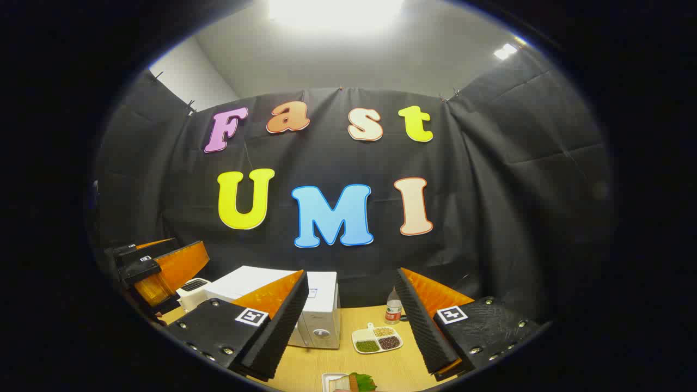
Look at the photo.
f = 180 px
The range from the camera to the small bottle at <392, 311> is 48.5 centimeters.
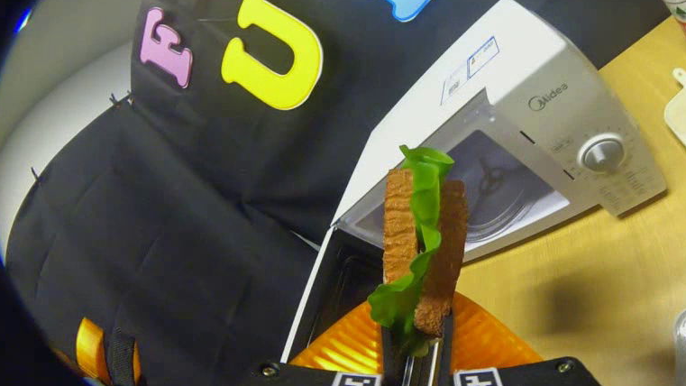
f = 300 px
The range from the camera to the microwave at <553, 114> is 16.9 centimeters.
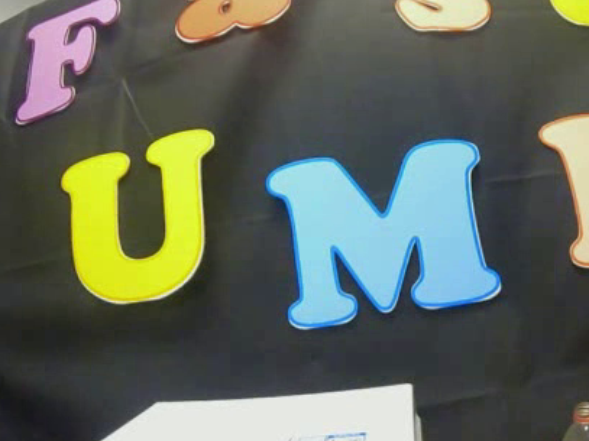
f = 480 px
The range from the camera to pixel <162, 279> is 74.1 centimeters.
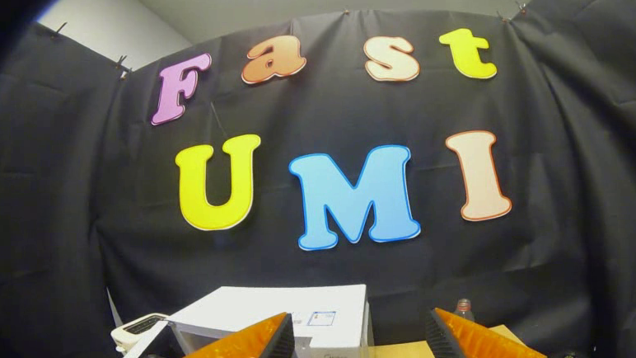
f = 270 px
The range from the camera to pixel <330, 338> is 33.4 centimeters.
